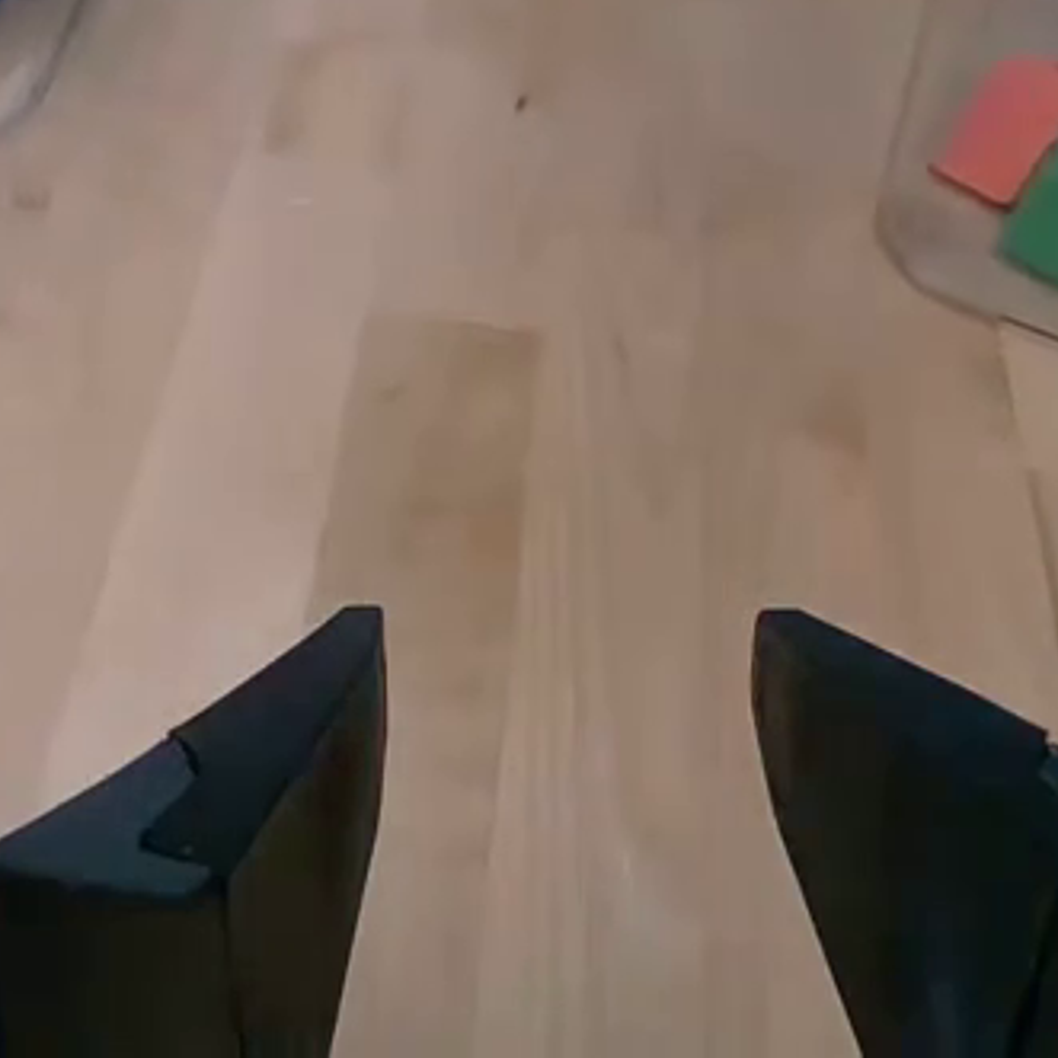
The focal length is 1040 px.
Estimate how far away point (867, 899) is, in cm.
8.2
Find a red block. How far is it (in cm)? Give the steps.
Pixel: (1018, 113)
Opposite edges: (968, 188), (1050, 65)
Apparent size = √((1050 - 968)² + (188 - 65)²) = 148 px
Actual size ≈ 4.5 cm
Depth = focal length · actual size / apparent size = 1040 · 4.5 / 148 = 31.6 cm
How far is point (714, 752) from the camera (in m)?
0.235
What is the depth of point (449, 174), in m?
0.316
